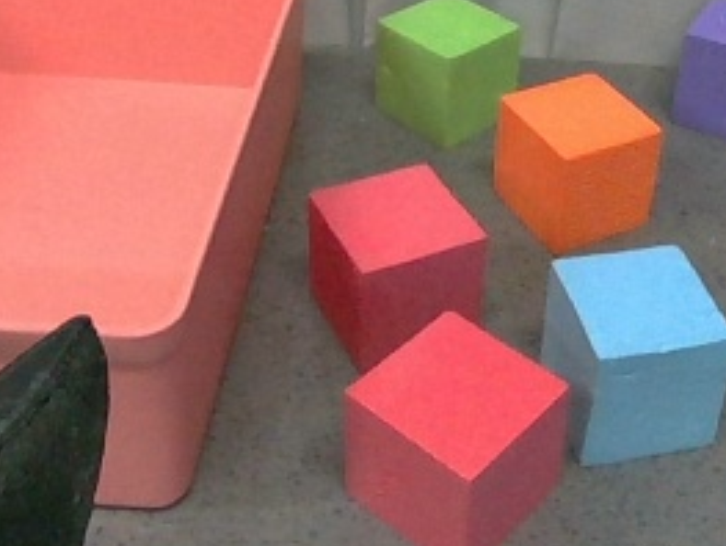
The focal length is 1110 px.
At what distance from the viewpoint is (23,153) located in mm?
621

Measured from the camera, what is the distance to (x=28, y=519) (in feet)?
0.29

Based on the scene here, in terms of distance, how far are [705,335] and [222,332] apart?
0.639 feet

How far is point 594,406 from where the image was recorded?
0.43m

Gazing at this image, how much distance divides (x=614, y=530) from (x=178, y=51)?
388mm

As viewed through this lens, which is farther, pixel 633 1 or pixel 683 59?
pixel 633 1

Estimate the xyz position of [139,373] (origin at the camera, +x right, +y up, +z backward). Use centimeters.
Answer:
(-7.3, -3.3, -37.8)

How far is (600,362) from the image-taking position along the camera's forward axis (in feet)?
1.36

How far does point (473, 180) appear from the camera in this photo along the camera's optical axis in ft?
1.99

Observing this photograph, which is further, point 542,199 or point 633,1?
point 633,1

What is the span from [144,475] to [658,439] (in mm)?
202

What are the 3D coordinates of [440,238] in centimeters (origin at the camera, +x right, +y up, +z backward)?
(3.4, 1.5, -47.3)

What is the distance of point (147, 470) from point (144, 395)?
0.141 feet

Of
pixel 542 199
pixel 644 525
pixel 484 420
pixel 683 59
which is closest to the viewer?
pixel 484 420

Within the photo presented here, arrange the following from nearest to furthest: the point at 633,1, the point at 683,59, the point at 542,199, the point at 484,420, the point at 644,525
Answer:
the point at 484,420
the point at 644,525
the point at 542,199
the point at 683,59
the point at 633,1

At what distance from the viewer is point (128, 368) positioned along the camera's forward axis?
37.5 cm

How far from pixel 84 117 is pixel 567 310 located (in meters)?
0.33

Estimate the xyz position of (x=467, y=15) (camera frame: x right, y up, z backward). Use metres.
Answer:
(0.061, 0.150, -0.627)

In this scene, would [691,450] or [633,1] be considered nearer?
[691,450]

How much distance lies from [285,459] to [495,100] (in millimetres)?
272

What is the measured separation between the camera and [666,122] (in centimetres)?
65.6

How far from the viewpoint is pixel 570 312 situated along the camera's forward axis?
0.44 m

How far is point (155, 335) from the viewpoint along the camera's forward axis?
365 mm
